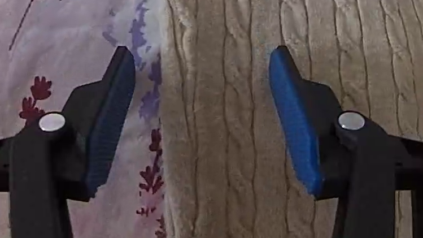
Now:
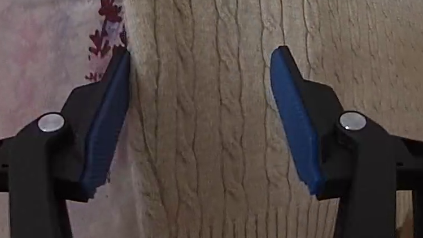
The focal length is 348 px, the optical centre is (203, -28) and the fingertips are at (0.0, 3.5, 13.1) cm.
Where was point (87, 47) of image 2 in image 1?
[137, 184]
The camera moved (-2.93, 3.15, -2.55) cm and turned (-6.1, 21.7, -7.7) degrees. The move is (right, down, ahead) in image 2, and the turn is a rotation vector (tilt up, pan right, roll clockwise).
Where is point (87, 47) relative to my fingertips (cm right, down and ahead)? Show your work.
Same point in image 1: (137, 184)
Lens distortion: large, but it mostly cancels out here
With the camera's turn undone = (137, 184) rotated by (6.1, -21.7, 7.7) degrees = (-39, 146)
Parallax in x = -39 - 87 = -126 px
Pixels from centre = -39 - 203 = -242 px
Depth = (focal length · move right - pixels from centre · move ahead) / parallax = (348 · (-2.93) - (-242) · (-2.55)) / (-126) = (-1019.64 - 617.1) / (-126) = -1636.74 / (-126) = 13.0 cm
Right of the camera ≈ -4.6 cm
Down from the camera ≈ 3.0 cm
From the fingertips = (right, down, depth) - fingertips = (-4.6, 3.0, 13.0) - (0.0, 3.5, 13.1) = (-4.6, -0.5, -0.1) cm
If I closed now, would that point be between the fingertips? maybe
